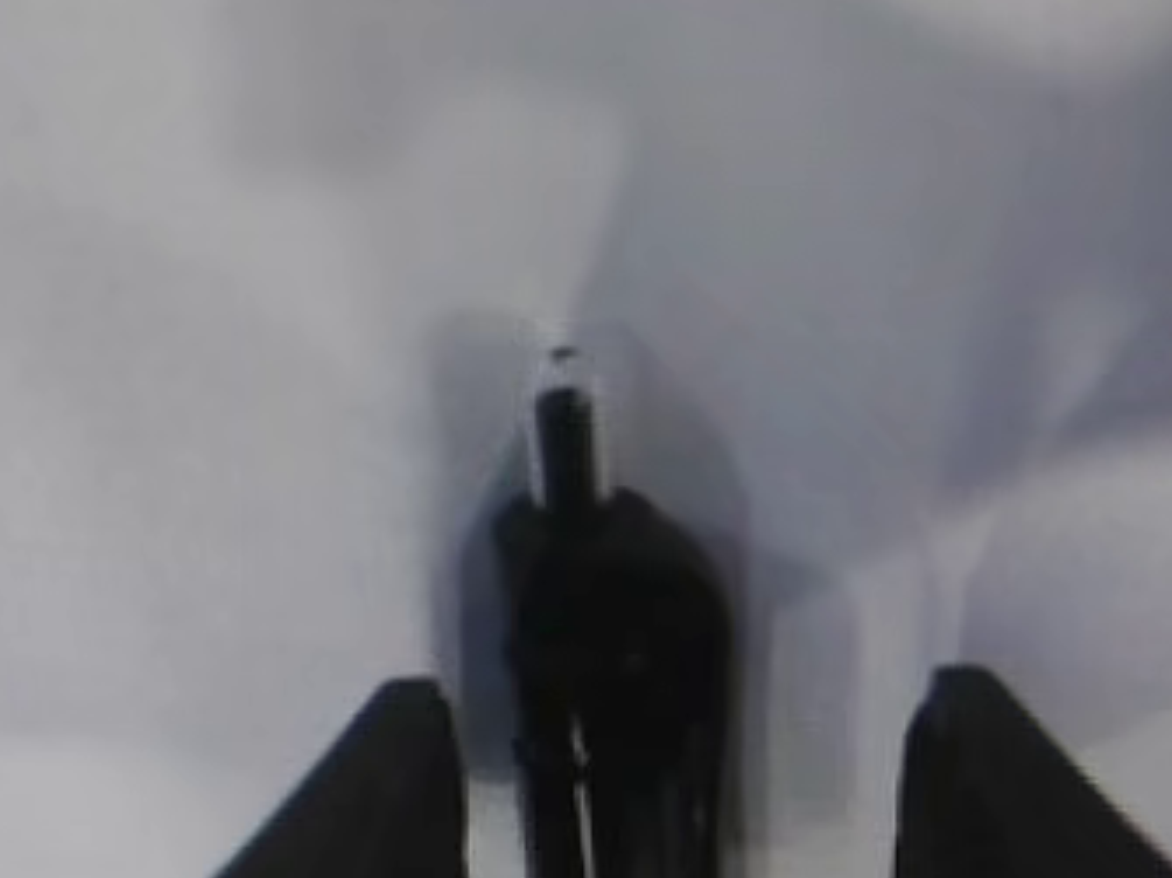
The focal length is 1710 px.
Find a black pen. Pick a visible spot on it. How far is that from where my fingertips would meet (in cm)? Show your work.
Where the fingertips would meet: at (670, 726), depth ≈ 12.1 cm
Black pen: at (620, 624), depth ≈ 11.5 cm
Ahead = object depth − fingertip depth = 11.5 − 12.1 = -0.6 cm
Right of the fingertips ≈ -0.3 cm
Down from the fingertips ≈ -0.8 cm
Straight-line distance = √(ahead² + right² + down²) = √((-0.6)² + (-0.3)² + (-0.8)²) = 1.0 cm
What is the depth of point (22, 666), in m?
0.129
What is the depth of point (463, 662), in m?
0.127
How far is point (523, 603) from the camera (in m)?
0.116
